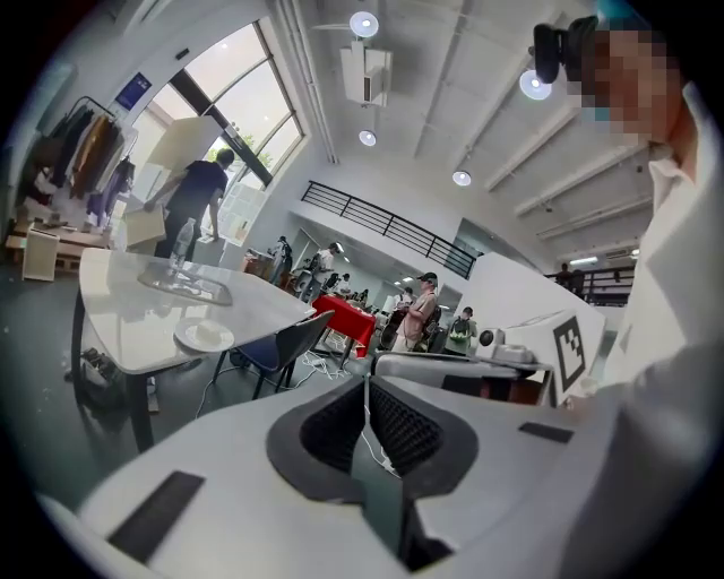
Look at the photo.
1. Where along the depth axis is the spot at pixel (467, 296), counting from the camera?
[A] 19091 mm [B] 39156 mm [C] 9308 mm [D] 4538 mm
[D] 4538 mm
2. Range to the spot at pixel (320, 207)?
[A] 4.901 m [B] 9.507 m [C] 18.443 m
[A] 4.901 m
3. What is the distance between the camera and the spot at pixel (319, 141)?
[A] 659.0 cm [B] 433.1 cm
[B] 433.1 cm
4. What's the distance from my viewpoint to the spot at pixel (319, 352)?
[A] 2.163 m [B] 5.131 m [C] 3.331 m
[A] 2.163 m
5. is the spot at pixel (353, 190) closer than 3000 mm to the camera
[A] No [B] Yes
[A] No
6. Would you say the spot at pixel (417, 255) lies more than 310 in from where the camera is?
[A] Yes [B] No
[B] No
